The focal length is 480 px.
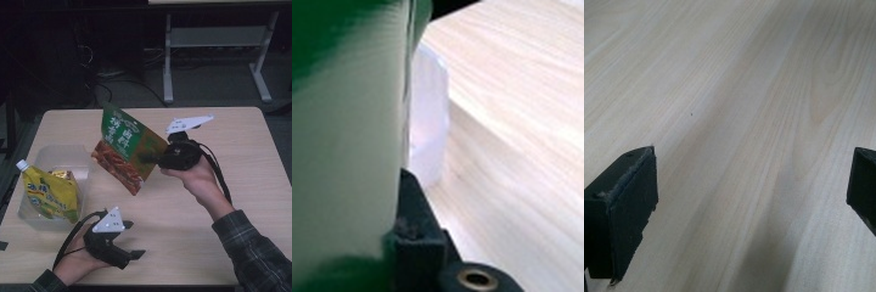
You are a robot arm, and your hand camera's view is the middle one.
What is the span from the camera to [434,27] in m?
0.557

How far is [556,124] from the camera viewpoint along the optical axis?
415mm

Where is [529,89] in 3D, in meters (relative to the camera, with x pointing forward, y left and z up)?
(0.455, -0.076, 0.049)

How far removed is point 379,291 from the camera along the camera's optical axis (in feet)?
0.239

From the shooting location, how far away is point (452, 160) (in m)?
0.392

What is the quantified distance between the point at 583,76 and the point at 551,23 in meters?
0.098

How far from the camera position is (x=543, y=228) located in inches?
13.28

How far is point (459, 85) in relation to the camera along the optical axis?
469 millimetres

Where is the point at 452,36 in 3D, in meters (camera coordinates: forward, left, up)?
(0.538, -0.012, 0.117)

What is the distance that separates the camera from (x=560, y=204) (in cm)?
35.3

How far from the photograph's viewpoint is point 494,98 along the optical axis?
0.449m

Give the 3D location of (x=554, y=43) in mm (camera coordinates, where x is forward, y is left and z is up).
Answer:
(507, -107, 99)

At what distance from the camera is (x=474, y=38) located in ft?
1.739
